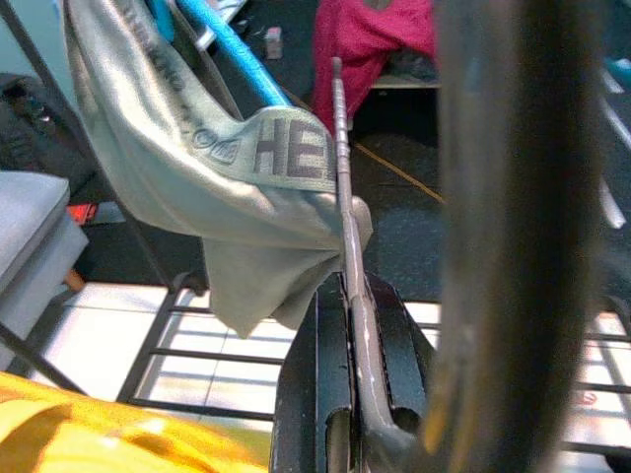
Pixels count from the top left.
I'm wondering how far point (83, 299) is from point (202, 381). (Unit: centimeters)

41.4 centimeters.

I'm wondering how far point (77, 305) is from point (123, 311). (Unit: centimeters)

12.8 centimeters.

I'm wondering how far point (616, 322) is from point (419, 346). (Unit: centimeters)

107.7 centimeters.

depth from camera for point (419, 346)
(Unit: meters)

0.072 meters.

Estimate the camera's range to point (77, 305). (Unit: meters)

1.018 meters.

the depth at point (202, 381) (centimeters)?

88.1 centimeters.

